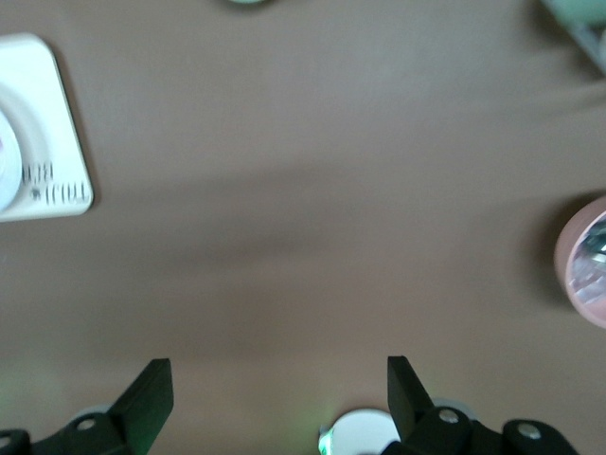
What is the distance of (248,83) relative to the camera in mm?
529

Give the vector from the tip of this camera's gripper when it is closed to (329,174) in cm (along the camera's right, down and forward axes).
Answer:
(4.7, -14.2, 39.3)

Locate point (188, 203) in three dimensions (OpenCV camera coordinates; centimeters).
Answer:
(-18.8, -4.1, 59.2)

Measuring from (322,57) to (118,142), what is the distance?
34.0cm

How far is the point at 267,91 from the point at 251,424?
61.4 cm

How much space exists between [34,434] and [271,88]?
2.866ft

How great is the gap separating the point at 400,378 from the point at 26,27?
2.278 feet

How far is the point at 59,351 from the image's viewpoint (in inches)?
27.86

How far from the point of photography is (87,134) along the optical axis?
57.4 centimetres

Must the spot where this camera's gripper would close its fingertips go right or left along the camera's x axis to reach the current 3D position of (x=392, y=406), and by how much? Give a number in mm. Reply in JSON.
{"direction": "right", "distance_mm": 44}

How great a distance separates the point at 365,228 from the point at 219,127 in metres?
0.272

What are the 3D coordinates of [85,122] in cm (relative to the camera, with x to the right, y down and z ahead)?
(-34.4, -16.6, 56.8)

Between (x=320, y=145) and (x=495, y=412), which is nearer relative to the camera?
(x=320, y=145)

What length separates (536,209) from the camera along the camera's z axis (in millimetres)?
542

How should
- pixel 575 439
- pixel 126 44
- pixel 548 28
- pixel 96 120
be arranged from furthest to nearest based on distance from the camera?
pixel 575 439, pixel 96 120, pixel 126 44, pixel 548 28

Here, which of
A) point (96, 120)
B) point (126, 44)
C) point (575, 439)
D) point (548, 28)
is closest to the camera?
point (548, 28)

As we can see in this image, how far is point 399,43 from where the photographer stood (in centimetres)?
49.5

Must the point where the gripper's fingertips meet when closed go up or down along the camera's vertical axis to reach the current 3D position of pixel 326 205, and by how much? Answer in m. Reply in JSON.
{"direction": "up", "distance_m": 0.097}

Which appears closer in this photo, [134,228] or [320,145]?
[320,145]

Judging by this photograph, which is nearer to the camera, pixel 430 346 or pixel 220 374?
pixel 430 346

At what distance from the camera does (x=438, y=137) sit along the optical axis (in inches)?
20.70

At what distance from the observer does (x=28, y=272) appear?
660 mm

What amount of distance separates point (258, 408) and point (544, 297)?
544mm

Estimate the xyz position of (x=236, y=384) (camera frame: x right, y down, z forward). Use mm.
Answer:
(-131, 294, 691)

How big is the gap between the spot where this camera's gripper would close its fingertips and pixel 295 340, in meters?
0.505

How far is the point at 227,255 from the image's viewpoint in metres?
0.613

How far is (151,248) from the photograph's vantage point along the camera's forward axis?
2.043ft
